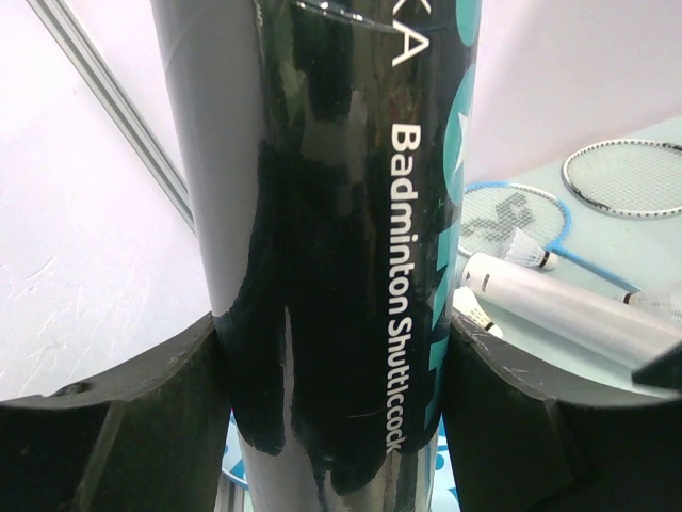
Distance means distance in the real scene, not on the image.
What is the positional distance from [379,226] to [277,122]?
27mm

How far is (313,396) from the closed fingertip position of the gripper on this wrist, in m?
0.055

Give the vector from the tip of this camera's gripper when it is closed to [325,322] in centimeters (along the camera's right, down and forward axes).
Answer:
(-0.2, -0.4, -6.1)

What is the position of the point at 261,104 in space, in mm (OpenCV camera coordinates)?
(-14, -27, 72)

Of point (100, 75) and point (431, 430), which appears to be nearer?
point (431, 430)

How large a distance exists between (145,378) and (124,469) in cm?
2.0

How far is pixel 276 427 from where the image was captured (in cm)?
10.5

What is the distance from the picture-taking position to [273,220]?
0.080 metres

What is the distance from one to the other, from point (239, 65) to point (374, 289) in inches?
1.91

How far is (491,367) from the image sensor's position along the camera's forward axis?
3.36 inches

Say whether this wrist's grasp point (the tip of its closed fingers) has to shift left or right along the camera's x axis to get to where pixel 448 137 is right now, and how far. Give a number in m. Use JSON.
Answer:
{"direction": "right", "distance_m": 0.022}

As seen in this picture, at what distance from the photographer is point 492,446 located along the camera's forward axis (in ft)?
0.272

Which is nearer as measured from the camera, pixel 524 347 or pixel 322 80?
pixel 322 80

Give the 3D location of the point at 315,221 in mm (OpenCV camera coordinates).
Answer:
(-5, -7, 79)

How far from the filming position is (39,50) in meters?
0.531

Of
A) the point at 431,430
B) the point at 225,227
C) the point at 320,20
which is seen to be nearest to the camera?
the point at 320,20

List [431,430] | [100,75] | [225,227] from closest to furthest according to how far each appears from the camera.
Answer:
[225,227] → [431,430] → [100,75]

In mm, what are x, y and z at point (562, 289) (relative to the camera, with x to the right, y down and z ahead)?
(276, 38, 524)

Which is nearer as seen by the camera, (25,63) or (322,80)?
(322,80)

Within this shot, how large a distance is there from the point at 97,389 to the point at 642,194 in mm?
798

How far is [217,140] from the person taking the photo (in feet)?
0.257

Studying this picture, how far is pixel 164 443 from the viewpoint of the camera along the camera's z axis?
75 millimetres

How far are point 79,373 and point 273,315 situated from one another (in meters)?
0.439

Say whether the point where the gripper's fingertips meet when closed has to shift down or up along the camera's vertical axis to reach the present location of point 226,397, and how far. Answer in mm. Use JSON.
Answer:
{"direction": "down", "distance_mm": 20}

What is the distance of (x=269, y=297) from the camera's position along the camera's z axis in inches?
3.49

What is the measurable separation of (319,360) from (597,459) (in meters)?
0.055

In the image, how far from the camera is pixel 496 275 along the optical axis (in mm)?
571
